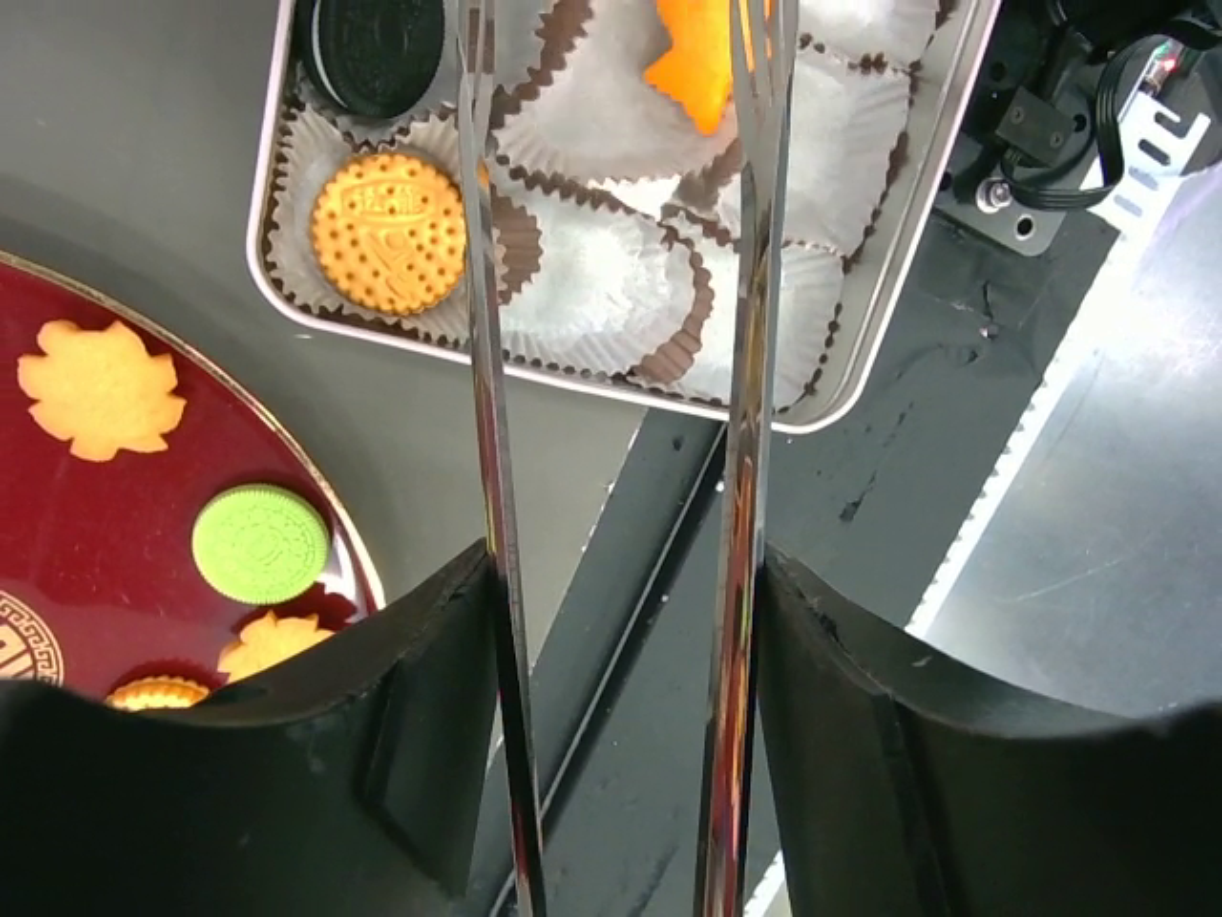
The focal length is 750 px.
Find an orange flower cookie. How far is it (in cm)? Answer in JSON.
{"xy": [100, 392], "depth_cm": 22.6}
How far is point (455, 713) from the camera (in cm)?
10.5
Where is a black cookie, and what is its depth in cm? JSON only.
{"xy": [371, 52], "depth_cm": 20.1}
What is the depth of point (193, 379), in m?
0.24
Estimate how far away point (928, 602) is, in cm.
33.8
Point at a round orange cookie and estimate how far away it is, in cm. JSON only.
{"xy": [388, 228], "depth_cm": 22.8}
